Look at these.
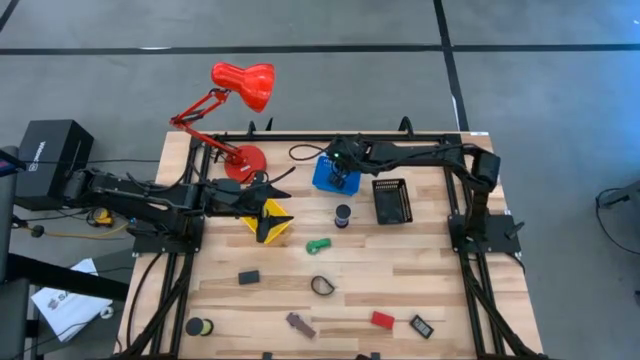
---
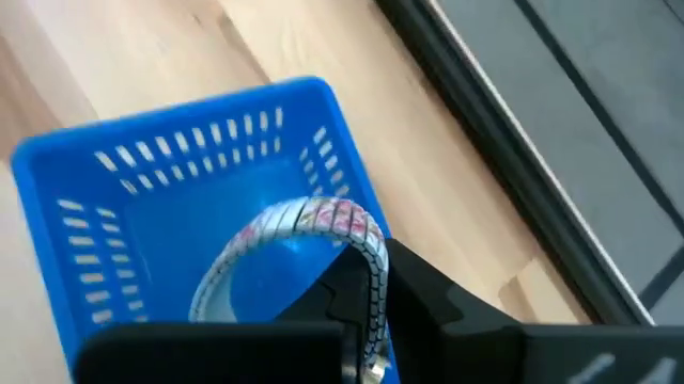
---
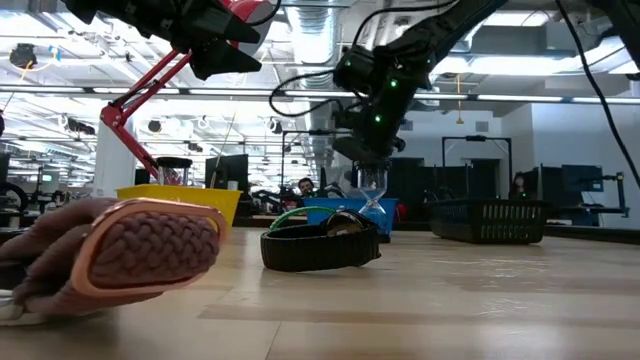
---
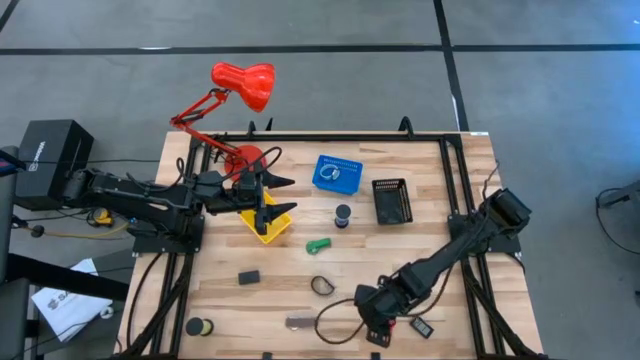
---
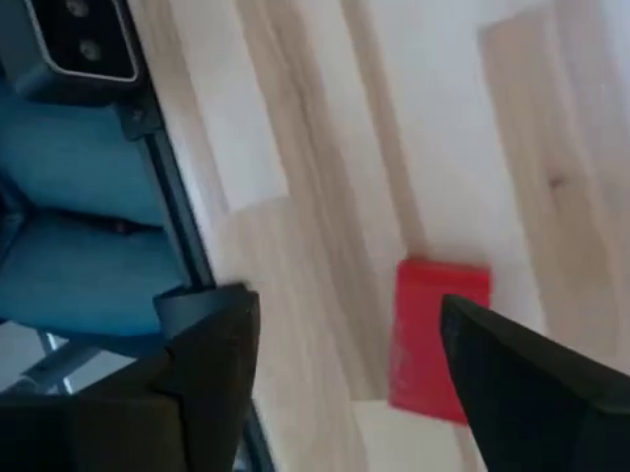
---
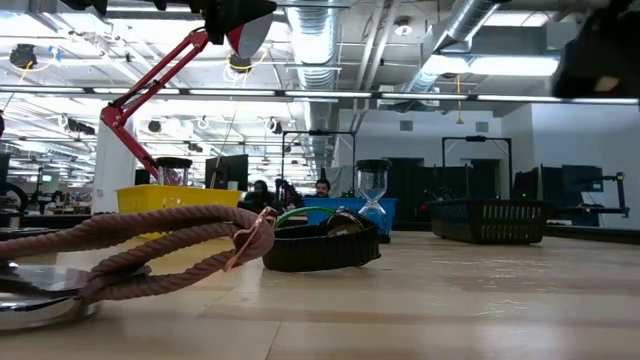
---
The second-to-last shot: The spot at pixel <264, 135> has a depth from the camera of 18cm.
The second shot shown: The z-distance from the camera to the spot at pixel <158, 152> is 14cm.
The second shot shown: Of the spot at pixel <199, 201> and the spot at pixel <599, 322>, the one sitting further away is the spot at pixel <599, 322>.
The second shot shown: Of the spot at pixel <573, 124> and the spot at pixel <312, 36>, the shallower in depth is the spot at pixel <312, 36>.
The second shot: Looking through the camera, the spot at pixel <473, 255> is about 21cm away.
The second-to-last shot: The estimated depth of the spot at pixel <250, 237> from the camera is 20cm.
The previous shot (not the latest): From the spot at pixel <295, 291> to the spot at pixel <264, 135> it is 7cm.
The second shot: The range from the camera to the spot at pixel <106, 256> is 13cm.
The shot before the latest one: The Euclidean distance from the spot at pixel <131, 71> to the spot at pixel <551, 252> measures 19cm.
